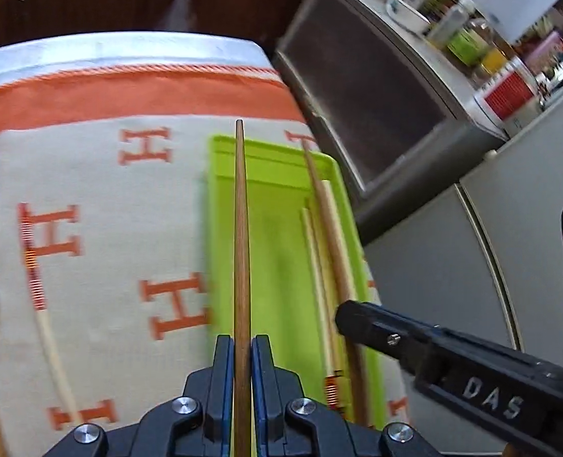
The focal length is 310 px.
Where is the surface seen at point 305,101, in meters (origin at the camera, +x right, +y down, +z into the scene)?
(0.073, -0.341, 0.793)

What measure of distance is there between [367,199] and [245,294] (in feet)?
2.035

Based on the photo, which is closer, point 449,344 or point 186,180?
point 449,344

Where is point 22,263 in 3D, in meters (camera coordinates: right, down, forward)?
(-0.185, 0.019, 0.168)

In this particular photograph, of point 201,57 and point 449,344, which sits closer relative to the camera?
point 449,344

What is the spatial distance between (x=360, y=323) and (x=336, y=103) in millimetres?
708

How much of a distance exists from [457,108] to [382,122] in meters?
0.194

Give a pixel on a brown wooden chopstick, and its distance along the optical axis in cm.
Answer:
(240, 238), 15.1 cm

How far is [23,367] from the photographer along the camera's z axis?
0.452 ft

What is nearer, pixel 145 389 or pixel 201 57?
pixel 145 389

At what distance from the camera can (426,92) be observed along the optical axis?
524 millimetres

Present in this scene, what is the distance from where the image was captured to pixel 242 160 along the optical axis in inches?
6.65

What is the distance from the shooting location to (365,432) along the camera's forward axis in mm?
68

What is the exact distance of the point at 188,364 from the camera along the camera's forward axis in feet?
0.630

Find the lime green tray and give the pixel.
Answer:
(278, 247)

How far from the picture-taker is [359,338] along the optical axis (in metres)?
0.137

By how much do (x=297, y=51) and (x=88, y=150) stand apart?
773mm

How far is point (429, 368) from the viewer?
8.5cm

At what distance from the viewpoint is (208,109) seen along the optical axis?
1.031 feet
